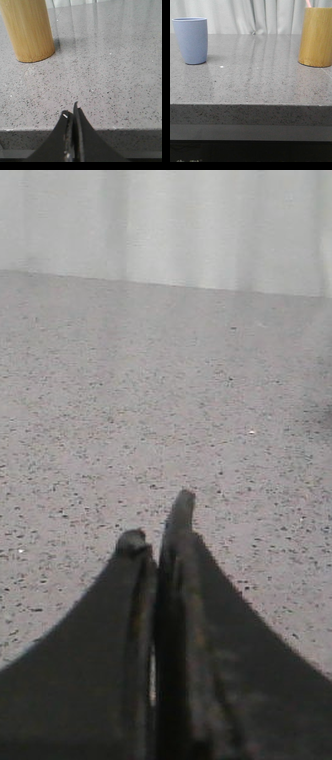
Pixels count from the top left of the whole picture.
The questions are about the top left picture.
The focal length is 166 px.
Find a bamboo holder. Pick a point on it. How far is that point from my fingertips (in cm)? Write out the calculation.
Where the fingertips would meet: pixel (73, 122), depth ≈ 11.7 cm
Bamboo holder: pixel (26, 28), depth ≈ 28.0 cm
Ahead = object depth - fingertip depth = 28.0 - 11.7 = 16.3 cm
Right of the fingertips ≈ -7.4 cm
Down from the fingertips ≈ -11.3 cm
Total distance = √(ahead² + right² + down²) = √(16.3² + (-7.4)² + (-11.3)²) = 21.2 cm
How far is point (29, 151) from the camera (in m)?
0.200
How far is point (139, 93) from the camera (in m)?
0.206
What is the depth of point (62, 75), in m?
0.263
